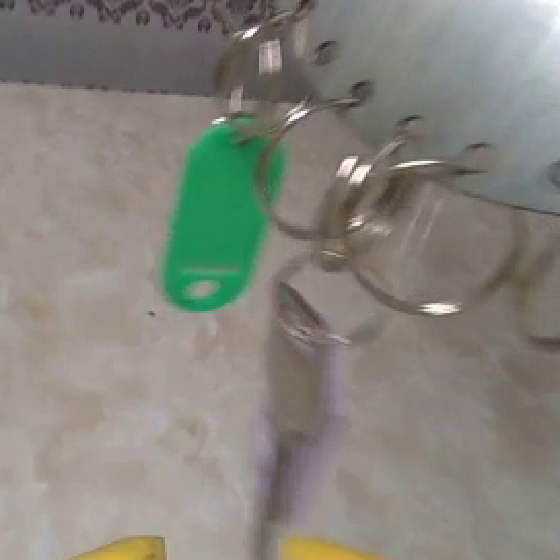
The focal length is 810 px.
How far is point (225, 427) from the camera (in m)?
0.428
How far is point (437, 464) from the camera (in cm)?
44.6
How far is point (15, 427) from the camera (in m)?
0.394
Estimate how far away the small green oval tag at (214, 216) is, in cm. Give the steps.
Actual size ≈ 2.0 cm
Edge pixels: (176, 207), (264, 229)
Apparent size = √((264 - 176)² + (229 - 207)²) = 91 px
Distance = focal length · actual size / apparent size = 810 · 2.0 / 91 = 17.8 cm
